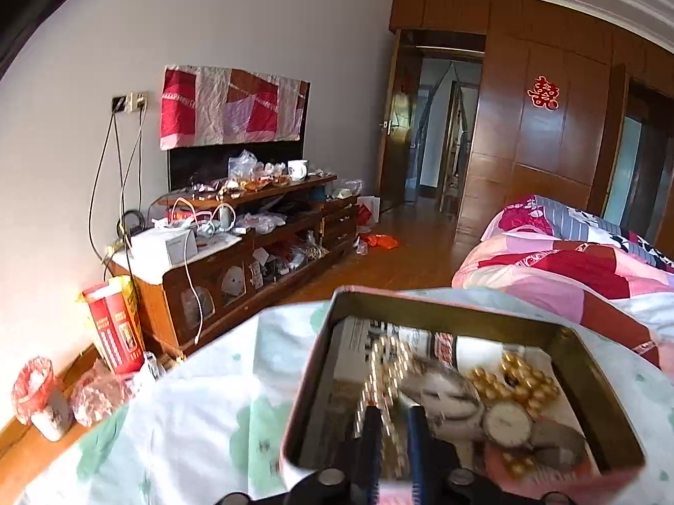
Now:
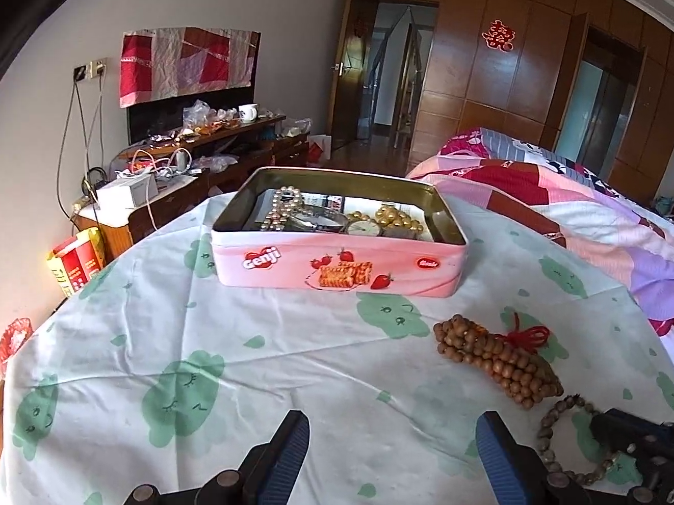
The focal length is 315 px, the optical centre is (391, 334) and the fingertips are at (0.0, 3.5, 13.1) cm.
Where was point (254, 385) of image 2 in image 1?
out of view
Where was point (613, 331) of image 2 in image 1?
out of view
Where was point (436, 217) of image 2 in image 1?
[569, 370]
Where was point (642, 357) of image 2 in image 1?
out of view
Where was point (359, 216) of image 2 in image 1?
[488, 382]
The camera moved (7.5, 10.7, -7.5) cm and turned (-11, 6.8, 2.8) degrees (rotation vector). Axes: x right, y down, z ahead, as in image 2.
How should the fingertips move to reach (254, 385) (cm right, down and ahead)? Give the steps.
Match in image 1: out of view, so can't triangulate
Depth by eye ~ 16.3 cm
Right of the camera ~ -7.7 cm
Down from the camera ~ 2.9 cm
Offset = (right, down, depth) - fingertips = (-7.7, 2.9, 16.3) - (0.0, 3.5, 13.1) = (-7.7, -0.6, 3.2) cm
Between the fingers? no
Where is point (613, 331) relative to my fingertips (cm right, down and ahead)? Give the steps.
Match in image 1: out of view, so can't triangulate
Depth by eye ~ 24.8 cm
Right of the camera ~ 21.4 cm
Down from the camera ~ -0.3 cm
Offset = (right, down, depth) - fingertips = (21.4, -0.3, 24.8) - (0.0, 3.5, 13.1) = (21.4, -3.8, 11.7) cm
Between the fingers? no
